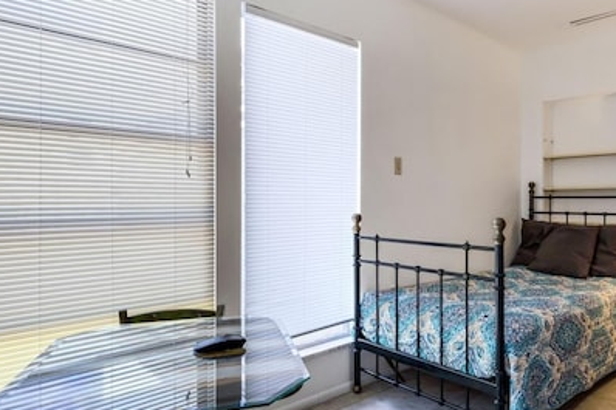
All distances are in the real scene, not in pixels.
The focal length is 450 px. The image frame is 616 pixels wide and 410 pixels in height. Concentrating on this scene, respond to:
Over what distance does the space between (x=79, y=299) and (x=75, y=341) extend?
444mm

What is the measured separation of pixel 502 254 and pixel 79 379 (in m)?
1.55

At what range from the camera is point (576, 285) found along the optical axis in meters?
2.72

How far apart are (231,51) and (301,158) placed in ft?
2.13

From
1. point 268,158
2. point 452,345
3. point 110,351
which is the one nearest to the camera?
point 110,351

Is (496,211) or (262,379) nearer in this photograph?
(262,379)

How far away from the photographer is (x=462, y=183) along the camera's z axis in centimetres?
336

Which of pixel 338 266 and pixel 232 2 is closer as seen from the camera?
pixel 232 2

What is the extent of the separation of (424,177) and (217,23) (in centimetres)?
165

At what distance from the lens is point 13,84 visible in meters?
1.83

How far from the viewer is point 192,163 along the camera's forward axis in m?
2.21

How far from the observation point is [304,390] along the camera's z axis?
97.4 inches

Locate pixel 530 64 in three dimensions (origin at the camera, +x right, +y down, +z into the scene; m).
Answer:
(2.03, -1.29, 3.85)

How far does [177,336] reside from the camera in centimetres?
152

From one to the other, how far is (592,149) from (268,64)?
282 cm

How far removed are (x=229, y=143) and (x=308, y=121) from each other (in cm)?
52

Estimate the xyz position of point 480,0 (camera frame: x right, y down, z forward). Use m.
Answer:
(1.19, -1.40, 2.94)

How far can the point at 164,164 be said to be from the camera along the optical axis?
7.02 feet

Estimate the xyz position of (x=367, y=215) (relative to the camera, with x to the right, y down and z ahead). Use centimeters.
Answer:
(39, 7, 278)

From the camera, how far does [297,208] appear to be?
2544 mm

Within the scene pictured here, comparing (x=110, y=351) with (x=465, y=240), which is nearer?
(x=110, y=351)

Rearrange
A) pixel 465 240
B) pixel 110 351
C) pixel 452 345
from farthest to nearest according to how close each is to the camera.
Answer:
1. pixel 465 240
2. pixel 452 345
3. pixel 110 351

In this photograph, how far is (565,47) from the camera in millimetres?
3574
